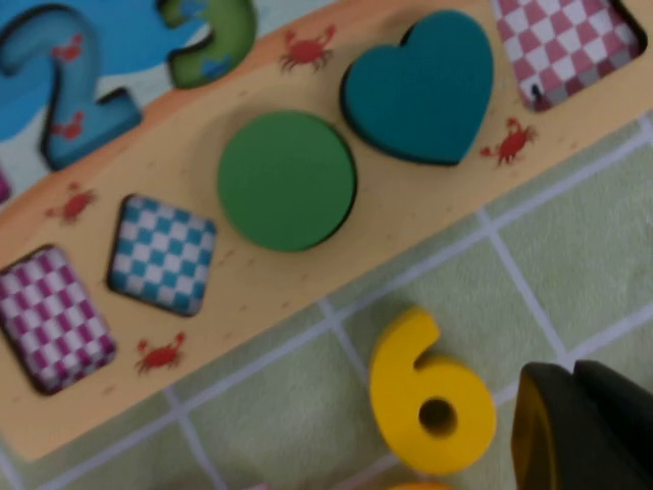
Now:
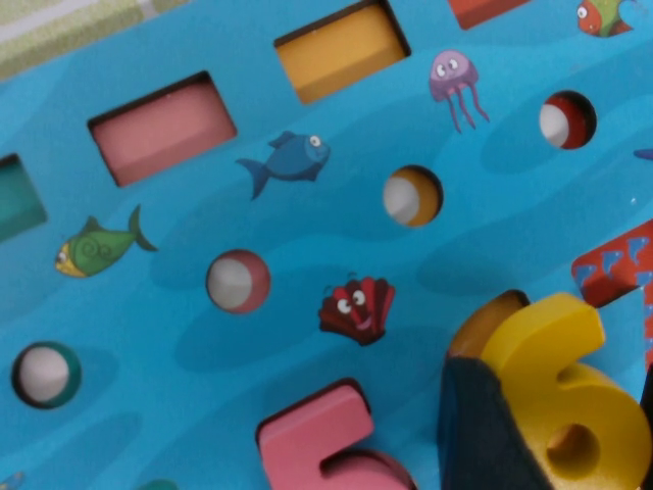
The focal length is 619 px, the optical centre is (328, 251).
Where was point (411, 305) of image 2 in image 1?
out of view
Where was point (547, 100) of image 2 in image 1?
out of view
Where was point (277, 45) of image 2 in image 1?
out of view
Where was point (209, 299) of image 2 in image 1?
out of view
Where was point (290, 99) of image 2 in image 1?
out of view
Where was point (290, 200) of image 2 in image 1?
out of view
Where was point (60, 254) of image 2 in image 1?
out of view
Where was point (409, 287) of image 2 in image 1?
out of view
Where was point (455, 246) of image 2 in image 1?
out of view
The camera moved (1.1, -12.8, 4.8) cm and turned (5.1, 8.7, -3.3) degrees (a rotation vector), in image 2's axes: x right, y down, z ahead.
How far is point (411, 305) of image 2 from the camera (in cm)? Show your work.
In image 1: out of view, so can't triangulate
Depth: about 13.1 cm
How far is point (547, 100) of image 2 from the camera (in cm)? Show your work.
In image 1: out of view, so can't triangulate
Depth: about 14.0 cm
